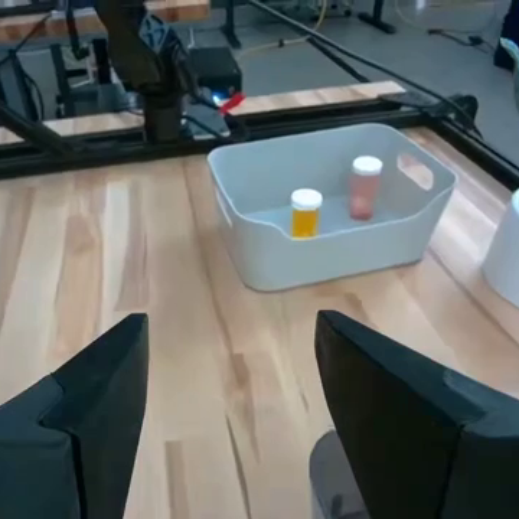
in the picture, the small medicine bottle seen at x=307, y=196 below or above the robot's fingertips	above
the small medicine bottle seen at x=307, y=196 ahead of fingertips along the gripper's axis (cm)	31.2
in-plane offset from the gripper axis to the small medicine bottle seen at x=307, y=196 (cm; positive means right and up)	+8.7, -4.0
